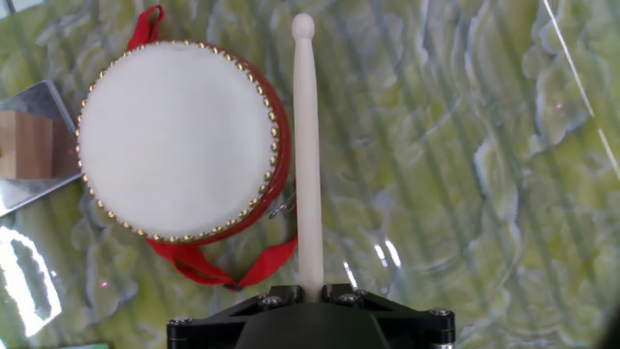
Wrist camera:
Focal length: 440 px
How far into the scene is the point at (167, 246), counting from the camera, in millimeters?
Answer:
About 451 mm from the camera.
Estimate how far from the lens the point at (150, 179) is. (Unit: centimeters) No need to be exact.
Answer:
The point at (150, 179) sits about 36 cm away.
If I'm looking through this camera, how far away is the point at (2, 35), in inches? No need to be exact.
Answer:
Close to 18 in.
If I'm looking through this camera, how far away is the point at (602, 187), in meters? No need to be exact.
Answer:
That's 0.48 m.
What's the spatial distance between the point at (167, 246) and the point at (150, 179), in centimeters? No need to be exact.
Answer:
approx 12 cm
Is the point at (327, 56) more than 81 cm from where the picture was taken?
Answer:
no
